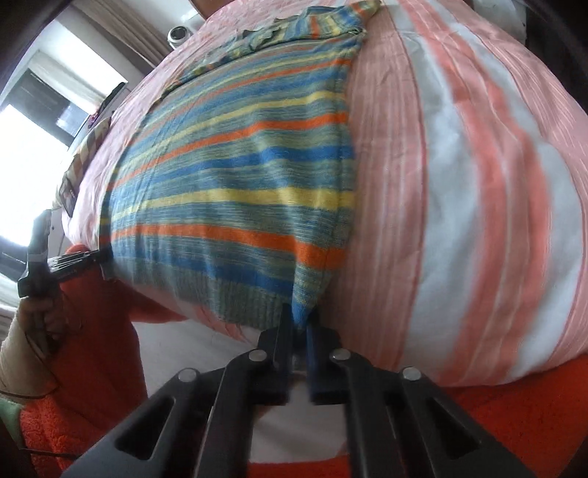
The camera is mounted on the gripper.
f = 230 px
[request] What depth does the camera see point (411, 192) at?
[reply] approximately 3.6 in
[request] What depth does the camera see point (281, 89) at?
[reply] approximately 5.7 in
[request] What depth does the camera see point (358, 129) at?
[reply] approximately 4.4 in
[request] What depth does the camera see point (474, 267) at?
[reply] approximately 2.9 in
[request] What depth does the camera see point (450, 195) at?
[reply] approximately 3.3 in
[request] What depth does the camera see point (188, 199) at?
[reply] approximately 5.6 in
